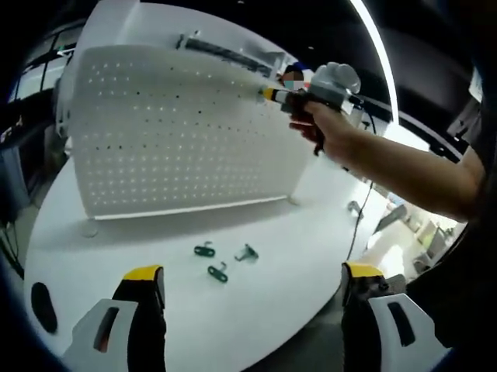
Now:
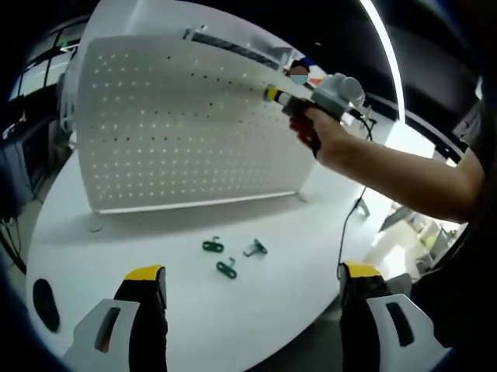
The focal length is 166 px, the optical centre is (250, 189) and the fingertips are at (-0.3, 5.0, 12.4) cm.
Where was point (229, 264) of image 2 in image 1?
[221, 268]
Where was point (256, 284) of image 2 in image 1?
[248, 288]
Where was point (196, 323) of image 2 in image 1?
[190, 326]
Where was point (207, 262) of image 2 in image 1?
[199, 266]
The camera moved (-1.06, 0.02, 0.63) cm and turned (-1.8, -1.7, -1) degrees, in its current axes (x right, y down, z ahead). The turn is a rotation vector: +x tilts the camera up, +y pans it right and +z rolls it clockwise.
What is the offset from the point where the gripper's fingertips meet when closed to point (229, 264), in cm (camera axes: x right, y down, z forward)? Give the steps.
Same point in image 1: (221, 268)
Lens distortion: small
Corrected for the turn = (221, 268) rotated by (1.8, 1.7, 1) degrees = (225, 261)
Shift in x = 225 - 229 = -4 px, too small to triangulate
Depth ≈ 30.7 cm
Right of the camera ≈ -4.2 cm
Down from the camera ≈ 15.0 cm
Offset = (right, down, depth) - fingertips = (-4.2, 15.0, 30.7) - (-0.3, 5.0, 12.4) = (-3.9, 10.0, 18.3) cm
Would the fingertips close on that exact spot? no
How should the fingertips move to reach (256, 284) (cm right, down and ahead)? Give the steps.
Same point in image 1: (248, 288)
Lens distortion: too large to triangulate
Depth ≈ 28.4 cm
Right of the camera ≈ 1.1 cm
Down from the camera ≈ 18.4 cm
Offset = (right, down, depth) - fingertips = (1.1, 18.4, 28.4) - (-0.3, 5.0, 12.4) = (1.4, 13.4, 16.0) cm
Would the fingertips close on that exact spot? no
